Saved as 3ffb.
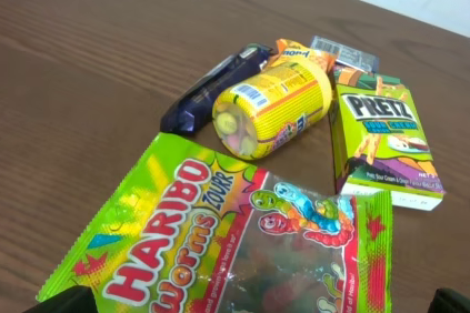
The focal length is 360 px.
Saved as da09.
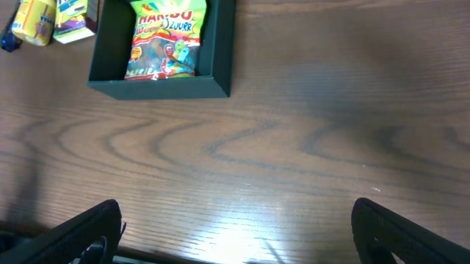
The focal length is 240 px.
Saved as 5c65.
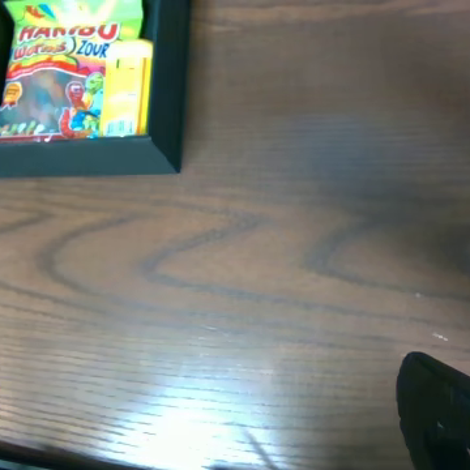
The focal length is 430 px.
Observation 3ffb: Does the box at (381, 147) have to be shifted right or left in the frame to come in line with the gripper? left
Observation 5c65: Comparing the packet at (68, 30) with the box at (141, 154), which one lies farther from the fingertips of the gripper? packet
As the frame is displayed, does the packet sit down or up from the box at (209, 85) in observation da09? up
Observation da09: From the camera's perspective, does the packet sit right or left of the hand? left
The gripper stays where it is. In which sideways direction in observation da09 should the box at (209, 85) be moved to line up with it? right
